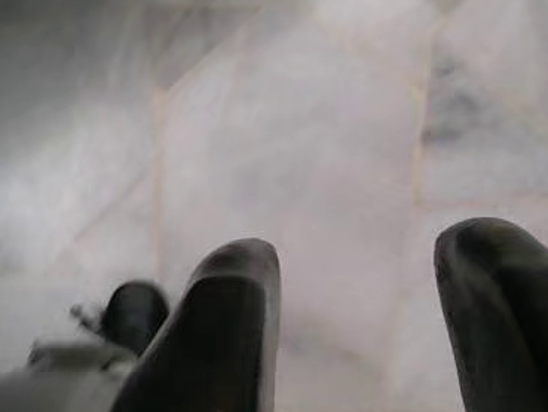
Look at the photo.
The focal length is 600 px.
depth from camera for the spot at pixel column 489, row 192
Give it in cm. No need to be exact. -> 66
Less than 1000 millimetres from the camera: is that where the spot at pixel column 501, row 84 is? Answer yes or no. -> Yes.
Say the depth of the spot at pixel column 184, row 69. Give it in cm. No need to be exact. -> 66
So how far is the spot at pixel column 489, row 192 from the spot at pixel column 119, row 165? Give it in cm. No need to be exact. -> 40
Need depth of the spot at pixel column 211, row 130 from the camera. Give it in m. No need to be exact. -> 0.65
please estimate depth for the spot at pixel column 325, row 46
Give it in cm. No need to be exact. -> 67
